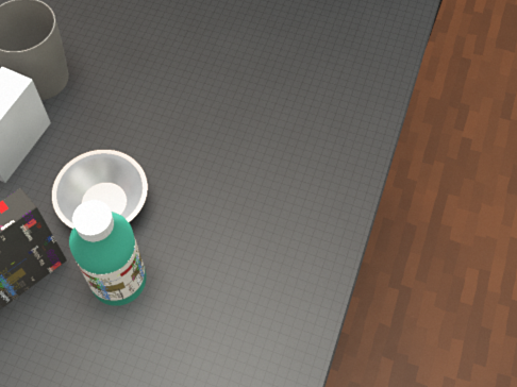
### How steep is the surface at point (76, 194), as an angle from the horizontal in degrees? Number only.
44

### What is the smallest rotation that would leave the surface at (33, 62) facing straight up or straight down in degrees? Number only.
88

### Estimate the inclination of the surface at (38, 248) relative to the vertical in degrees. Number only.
0

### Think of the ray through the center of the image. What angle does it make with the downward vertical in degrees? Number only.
28

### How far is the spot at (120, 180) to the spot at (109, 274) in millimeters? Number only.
146

